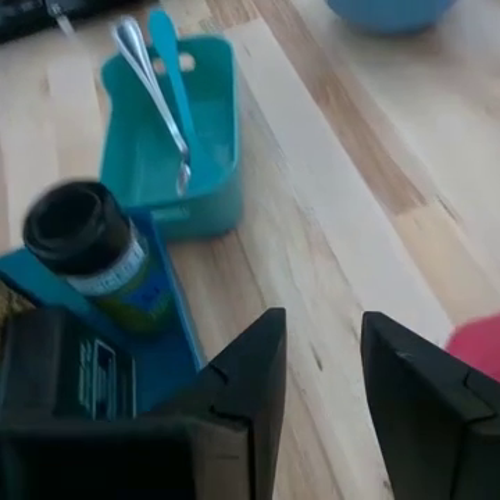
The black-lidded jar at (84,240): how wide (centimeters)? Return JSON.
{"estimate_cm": 4.0}
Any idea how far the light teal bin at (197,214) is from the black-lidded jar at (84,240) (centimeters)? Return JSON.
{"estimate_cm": 9.7}
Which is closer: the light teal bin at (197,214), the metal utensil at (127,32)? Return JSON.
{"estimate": "light teal bin"}
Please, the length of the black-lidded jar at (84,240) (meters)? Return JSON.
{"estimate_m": 0.100}
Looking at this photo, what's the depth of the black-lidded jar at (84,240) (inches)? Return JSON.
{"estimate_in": 7.8}
